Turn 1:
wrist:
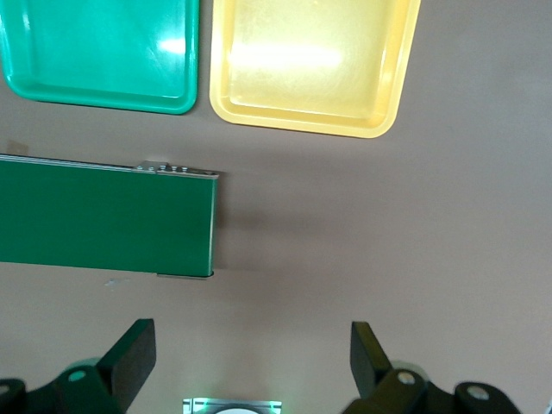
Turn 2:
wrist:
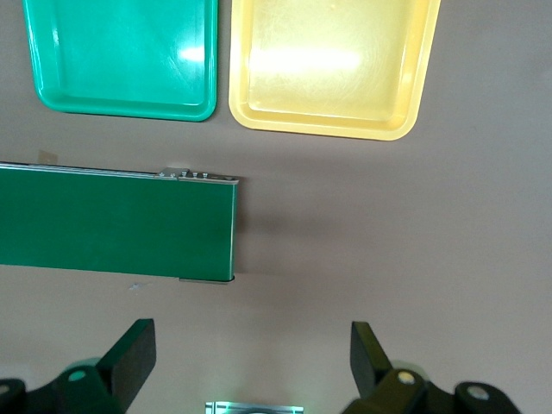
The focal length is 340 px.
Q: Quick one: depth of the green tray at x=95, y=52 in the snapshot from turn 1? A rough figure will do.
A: The distance from the camera to the green tray at x=95, y=52 in the snapshot from turn 1 comes out to 46 centimetres.
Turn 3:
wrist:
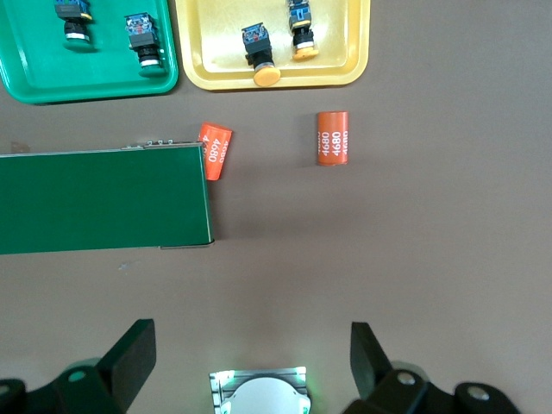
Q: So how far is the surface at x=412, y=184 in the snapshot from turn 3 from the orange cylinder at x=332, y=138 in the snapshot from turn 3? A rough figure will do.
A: The surface at x=412, y=184 in the snapshot from turn 3 and the orange cylinder at x=332, y=138 in the snapshot from turn 3 are 17 centimetres apart.
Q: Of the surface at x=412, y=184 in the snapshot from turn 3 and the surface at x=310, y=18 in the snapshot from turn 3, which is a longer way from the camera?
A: Looking at the surface at x=412, y=184 in the snapshot from turn 3 and the surface at x=310, y=18 in the snapshot from turn 3, the one further back is the surface at x=412, y=184 in the snapshot from turn 3.
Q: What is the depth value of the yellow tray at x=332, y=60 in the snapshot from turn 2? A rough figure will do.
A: In camera coordinates, the yellow tray at x=332, y=60 in the snapshot from turn 2 has a depth of 47 centimetres.
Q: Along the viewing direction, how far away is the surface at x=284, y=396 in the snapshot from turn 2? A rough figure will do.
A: The surface at x=284, y=396 in the snapshot from turn 2 has a depth from the camera of 66 centimetres.
